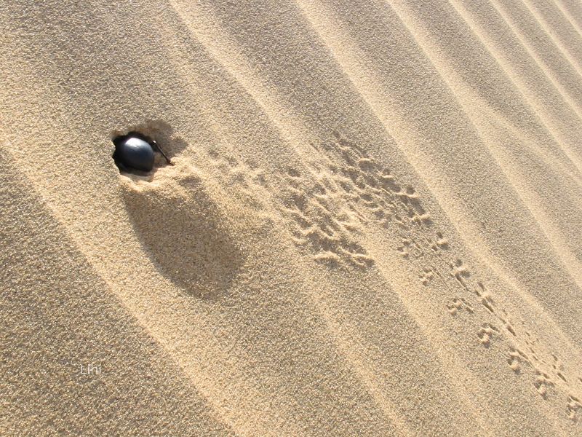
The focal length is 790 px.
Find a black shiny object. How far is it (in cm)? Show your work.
Location: (133, 153)
Endpoints: (113, 141), (153, 164)
Apparent span = sqrt((153 - 113)**2 + (164 - 141)**2) = 46 px
Real span ~ 1.7 cm
Depth = focal length * real span / apparent span = 790 * 1.7 / 46 = 29.2 cm
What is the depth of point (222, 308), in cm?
28.5
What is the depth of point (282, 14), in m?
0.37
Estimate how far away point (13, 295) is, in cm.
26.0
